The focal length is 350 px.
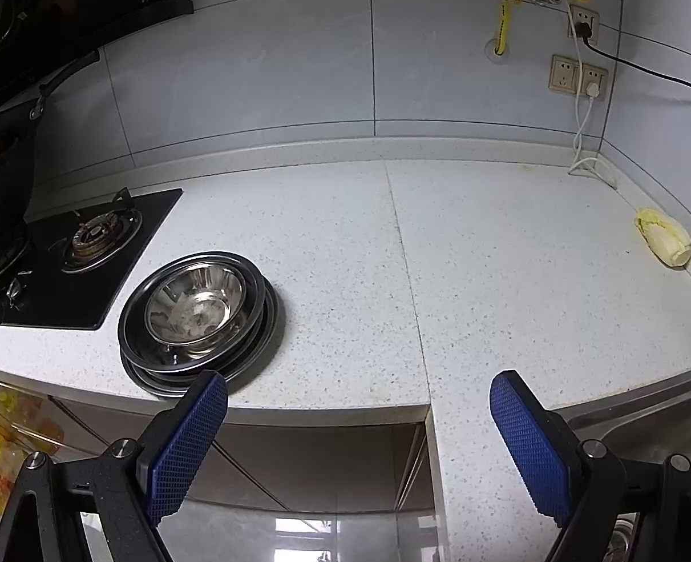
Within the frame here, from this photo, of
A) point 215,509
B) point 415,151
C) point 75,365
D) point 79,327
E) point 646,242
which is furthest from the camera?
point 215,509

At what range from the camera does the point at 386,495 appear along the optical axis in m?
0.668

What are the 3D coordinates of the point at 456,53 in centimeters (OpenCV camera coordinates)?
(21.2, -44.0, 55.3)

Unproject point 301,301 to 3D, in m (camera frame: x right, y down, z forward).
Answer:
(-0.052, 0.025, 0.418)

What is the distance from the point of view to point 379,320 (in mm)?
390

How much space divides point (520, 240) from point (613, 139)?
46.5 centimetres

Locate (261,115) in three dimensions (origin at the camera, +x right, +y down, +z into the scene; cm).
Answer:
(-17.5, -33.7, 64.9)

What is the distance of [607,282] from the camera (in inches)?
15.94

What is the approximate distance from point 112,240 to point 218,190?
23.6 centimetres

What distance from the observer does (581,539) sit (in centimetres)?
4.0

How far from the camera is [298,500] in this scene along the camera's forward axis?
70.5cm

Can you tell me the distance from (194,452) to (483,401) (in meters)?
0.290

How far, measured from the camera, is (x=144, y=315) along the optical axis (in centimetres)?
35.5

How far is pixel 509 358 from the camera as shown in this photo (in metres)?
0.337

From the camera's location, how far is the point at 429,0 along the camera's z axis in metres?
0.482

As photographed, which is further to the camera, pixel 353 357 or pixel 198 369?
pixel 353 357

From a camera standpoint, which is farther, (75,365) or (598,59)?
(598,59)

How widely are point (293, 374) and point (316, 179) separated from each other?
42.4cm

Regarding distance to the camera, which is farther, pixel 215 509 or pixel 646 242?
pixel 215 509

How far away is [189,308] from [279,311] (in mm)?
115

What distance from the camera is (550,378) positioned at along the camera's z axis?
12.24 inches

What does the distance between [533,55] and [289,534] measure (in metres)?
1.349

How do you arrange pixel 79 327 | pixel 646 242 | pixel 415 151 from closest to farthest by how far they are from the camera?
pixel 79 327 → pixel 646 242 → pixel 415 151
